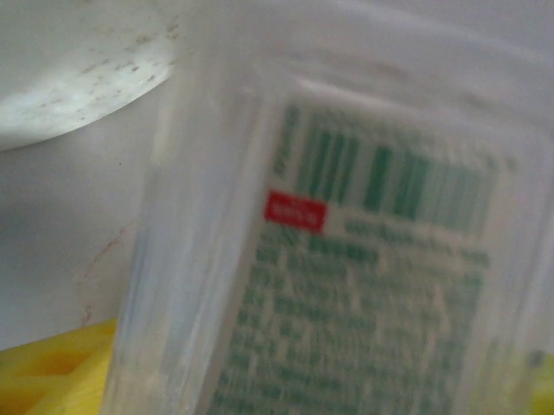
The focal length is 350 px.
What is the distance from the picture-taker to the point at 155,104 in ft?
0.297

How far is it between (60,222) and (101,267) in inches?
0.65

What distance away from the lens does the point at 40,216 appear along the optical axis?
92mm

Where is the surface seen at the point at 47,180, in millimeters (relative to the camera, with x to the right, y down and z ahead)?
(-61, -7, 91)

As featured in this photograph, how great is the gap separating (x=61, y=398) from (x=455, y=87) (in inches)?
4.44

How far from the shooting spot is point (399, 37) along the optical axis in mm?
95

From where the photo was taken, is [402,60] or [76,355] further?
[402,60]

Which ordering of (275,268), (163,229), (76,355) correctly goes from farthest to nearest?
1. (163,229)
2. (76,355)
3. (275,268)

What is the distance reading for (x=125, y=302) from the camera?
91 mm

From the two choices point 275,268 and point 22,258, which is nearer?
point 275,268

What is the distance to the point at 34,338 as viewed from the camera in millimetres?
95

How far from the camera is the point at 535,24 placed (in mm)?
94

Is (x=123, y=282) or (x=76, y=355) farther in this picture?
(x=123, y=282)

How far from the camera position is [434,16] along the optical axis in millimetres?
95

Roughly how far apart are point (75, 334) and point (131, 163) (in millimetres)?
43

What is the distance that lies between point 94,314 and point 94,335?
0.072ft

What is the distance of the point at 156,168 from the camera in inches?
3.67

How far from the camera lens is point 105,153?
0.091 m

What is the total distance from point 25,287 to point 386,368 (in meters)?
0.096

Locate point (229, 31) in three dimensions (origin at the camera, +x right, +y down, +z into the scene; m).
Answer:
(-0.012, -0.045, 0.087)

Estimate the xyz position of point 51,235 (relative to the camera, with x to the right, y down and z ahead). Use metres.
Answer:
(-0.061, 0.008, 0.093)

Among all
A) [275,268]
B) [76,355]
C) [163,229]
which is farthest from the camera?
[163,229]
